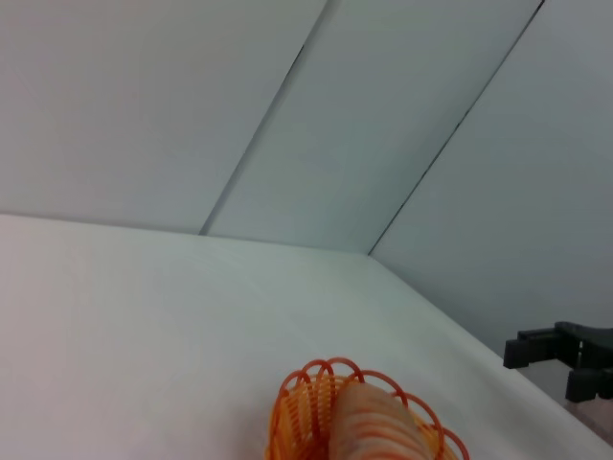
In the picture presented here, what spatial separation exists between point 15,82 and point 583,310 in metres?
0.718

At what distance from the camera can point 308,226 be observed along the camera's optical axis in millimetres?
740

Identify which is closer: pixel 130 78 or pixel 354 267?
pixel 130 78

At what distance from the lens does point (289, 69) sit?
54.5cm

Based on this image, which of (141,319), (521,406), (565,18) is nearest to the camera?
(141,319)

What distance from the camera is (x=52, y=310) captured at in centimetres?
35.9

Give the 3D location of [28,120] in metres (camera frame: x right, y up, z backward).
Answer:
(-0.184, 0.076, -0.399)

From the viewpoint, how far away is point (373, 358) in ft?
1.846

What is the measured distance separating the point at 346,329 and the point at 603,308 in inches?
15.45

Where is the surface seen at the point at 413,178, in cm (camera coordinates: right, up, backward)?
(16.9, 8.1, -87.2)

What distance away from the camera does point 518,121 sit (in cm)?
82.5

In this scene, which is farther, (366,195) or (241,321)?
(366,195)

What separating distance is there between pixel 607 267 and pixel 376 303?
31.0 cm

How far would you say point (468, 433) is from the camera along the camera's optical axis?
1.754 ft

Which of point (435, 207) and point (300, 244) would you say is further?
point (435, 207)

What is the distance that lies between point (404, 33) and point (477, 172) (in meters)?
0.288

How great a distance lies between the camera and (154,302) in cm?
43.1

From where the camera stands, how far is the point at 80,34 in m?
0.388

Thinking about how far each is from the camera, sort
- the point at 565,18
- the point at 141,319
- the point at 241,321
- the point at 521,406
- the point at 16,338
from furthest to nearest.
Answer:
the point at 565,18
the point at 521,406
the point at 241,321
the point at 141,319
the point at 16,338

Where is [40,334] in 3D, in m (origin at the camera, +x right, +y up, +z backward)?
(-0.147, -0.058, -0.334)

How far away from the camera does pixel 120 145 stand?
462 millimetres

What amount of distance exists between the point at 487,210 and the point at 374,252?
0.185m

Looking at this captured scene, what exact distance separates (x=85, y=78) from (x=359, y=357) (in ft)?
1.097
